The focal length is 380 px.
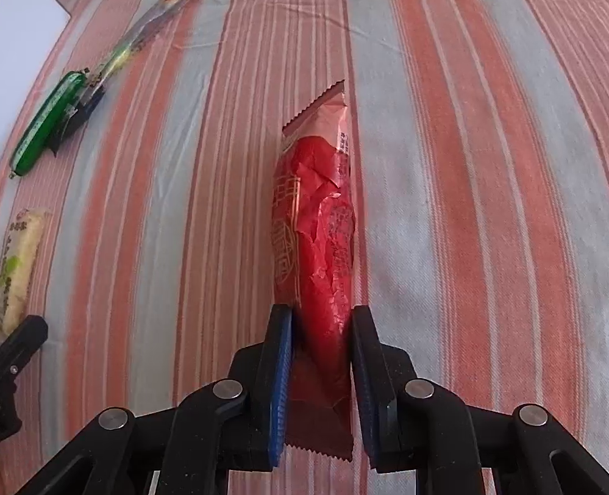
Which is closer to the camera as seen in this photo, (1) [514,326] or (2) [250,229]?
(1) [514,326]

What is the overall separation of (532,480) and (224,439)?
0.058m

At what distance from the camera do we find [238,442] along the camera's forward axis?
6.5 centimetres

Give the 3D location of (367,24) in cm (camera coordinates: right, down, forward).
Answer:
(3.4, -12.1, 17.7)

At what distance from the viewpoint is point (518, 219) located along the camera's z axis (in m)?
0.126

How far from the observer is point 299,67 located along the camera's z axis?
0.593 ft

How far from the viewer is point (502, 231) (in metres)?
0.127

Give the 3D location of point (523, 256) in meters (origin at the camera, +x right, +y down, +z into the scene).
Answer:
(0.081, 0.005, 0.122)

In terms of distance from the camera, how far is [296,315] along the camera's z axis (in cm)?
10.3

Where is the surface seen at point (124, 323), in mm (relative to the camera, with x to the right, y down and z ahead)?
(-88, 38, 166)

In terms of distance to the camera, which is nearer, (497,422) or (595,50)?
(497,422)

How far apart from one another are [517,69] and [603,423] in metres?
0.158

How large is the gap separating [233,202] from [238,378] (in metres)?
0.100

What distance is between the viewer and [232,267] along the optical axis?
0.515 feet

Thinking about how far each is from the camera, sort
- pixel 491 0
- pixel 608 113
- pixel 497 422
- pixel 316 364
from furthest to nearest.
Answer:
pixel 491 0 > pixel 608 113 > pixel 316 364 > pixel 497 422

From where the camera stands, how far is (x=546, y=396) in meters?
0.105

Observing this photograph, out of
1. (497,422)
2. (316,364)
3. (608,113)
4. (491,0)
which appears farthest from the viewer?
(491,0)

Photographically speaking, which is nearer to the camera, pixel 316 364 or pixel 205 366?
pixel 316 364

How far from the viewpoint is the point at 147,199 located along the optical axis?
0.185 meters

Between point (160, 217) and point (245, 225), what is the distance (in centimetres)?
5.0

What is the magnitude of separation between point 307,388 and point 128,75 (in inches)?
9.59

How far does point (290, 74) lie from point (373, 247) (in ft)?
0.339

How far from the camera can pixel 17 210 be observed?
0.230 m
